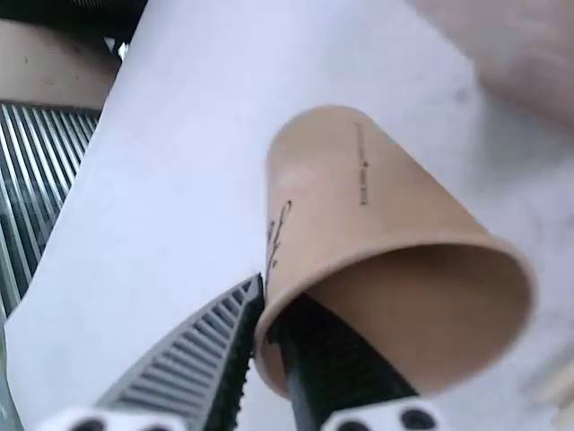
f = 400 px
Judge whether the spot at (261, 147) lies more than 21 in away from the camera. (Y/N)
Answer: N
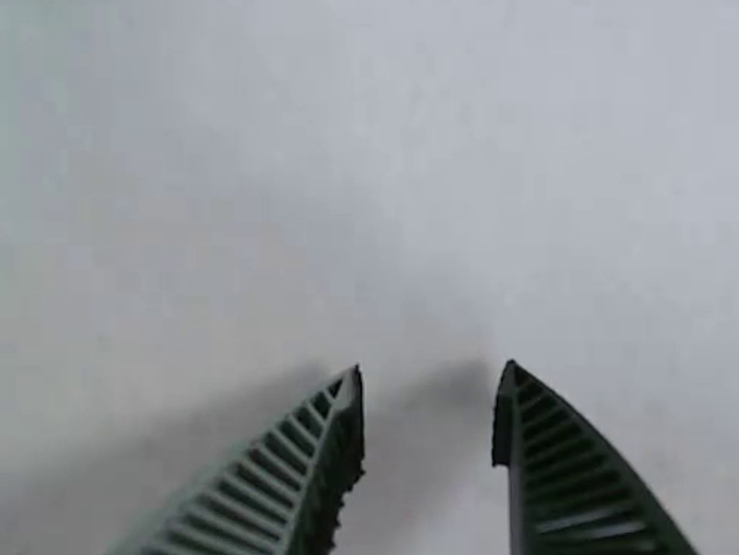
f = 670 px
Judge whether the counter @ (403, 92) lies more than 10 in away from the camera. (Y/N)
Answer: N
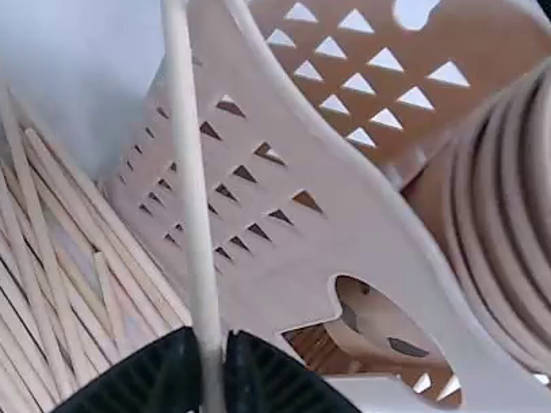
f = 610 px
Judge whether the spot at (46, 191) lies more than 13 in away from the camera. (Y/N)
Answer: N
